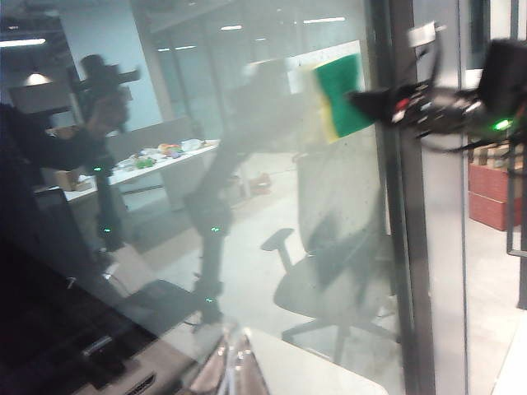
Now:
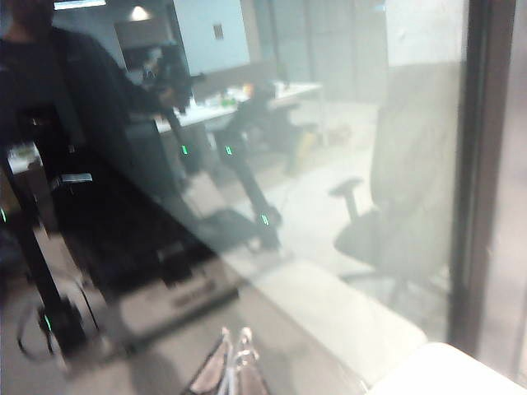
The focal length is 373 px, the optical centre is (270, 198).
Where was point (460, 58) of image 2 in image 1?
hidden
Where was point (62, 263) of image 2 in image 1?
out of view
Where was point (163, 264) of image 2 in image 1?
[90, 362]
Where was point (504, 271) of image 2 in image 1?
[443, 309]
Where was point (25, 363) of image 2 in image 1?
out of view
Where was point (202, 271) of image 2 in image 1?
[138, 362]
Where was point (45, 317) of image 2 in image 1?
out of view
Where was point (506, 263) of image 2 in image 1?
[443, 301]
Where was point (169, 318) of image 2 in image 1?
out of view
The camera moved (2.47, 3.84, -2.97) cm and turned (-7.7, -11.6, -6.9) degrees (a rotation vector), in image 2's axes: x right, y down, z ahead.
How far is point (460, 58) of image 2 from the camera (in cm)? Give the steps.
Same point in image 1: hidden, so can't triangulate
Estimated depth: about 67.7 cm
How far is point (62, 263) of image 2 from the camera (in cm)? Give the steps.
Same point in image 1: out of view, so can't triangulate
Estimated depth: about 130.6 cm
